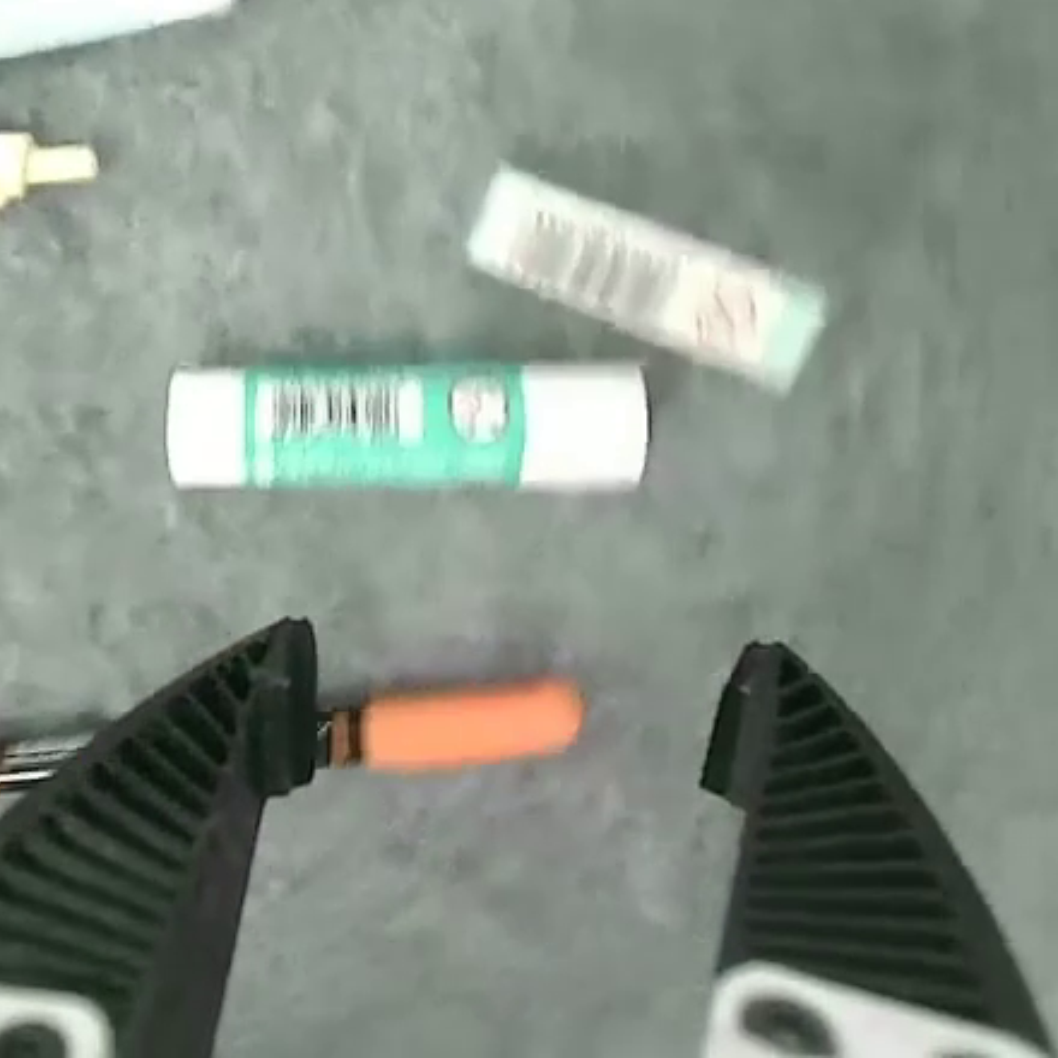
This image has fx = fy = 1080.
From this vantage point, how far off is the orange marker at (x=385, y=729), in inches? About 8.1 in.
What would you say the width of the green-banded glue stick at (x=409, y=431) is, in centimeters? Just about 2.1 cm.
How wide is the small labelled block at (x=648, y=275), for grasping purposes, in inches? That'd be about 0.7 in.
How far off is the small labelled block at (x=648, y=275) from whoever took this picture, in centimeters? About 18.2 cm from the camera.
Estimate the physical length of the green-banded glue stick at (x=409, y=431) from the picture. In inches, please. Roughly 3.3 in.
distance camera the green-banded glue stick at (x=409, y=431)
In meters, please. Looks like 0.183 m.
